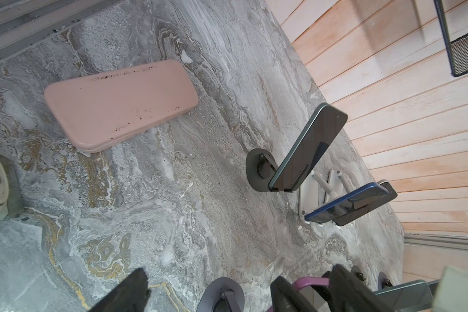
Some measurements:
For the phone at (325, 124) to come early in a sideways sweep across the picture, which side should the sweep start on, right or left?
right

To slide the phone toward the centre of the photo, which side of it should I push, left or right?
right

Which half of the frame is the better place to drop a tool that must not touch the pink case at (104, 107), right or left?
right

